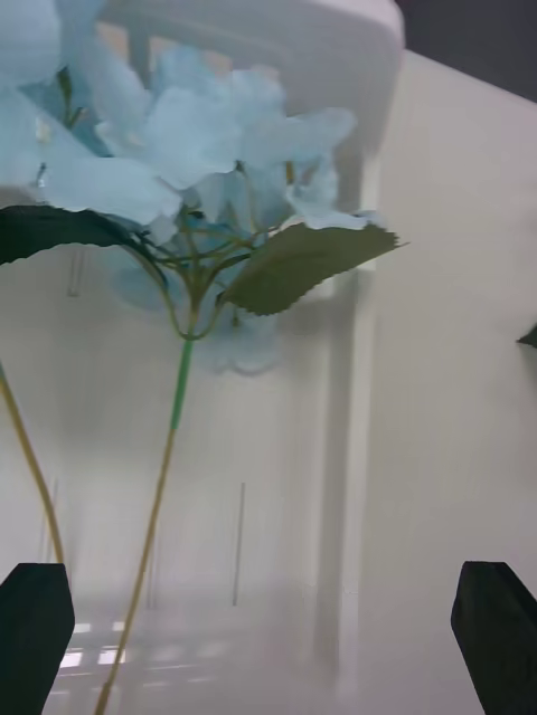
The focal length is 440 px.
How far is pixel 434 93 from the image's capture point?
34.5 cm

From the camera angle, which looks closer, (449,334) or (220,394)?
(220,394)

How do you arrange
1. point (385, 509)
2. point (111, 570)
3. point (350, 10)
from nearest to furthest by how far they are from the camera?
point (350, 10) → point (111, 570) → point (385, 509)

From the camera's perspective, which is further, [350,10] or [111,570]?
[111,570]

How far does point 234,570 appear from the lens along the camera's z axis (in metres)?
0.270

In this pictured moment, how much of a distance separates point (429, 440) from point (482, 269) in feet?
0.464

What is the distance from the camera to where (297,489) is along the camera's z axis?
11.23 inches

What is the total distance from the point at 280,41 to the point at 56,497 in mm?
265

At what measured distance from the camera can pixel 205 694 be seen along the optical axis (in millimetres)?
257

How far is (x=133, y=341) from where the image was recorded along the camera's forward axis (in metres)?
0.268

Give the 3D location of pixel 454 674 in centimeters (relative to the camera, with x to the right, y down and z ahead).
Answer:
(13.3, 22.4, 30.6)

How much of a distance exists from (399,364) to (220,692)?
23.8 cm

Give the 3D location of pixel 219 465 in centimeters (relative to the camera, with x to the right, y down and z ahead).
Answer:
(-2.9, 6.7, 27.4)

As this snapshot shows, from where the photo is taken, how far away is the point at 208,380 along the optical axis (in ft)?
0.908

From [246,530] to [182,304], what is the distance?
0.148m

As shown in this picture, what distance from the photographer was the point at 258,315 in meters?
0.287

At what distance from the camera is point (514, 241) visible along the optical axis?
0.352 m

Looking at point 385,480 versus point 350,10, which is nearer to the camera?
point 350,10

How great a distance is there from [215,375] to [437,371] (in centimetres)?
16.5

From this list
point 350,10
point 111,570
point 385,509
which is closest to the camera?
point 350,10

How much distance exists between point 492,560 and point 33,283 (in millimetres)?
367

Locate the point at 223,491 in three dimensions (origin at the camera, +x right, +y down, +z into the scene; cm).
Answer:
(-2.7, 8.3, 27.3)

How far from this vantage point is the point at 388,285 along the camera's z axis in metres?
0.319
